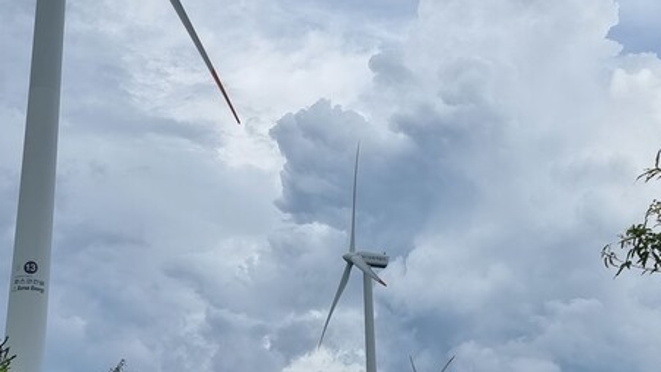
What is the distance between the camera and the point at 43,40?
2624cm

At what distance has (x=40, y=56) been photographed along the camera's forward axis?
25998 mm

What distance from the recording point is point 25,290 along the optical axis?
23.9m

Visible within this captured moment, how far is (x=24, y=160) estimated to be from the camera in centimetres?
2495

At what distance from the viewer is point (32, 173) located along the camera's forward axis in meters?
24.7

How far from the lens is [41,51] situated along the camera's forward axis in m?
26.1

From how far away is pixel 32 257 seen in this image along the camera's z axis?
24.2 m
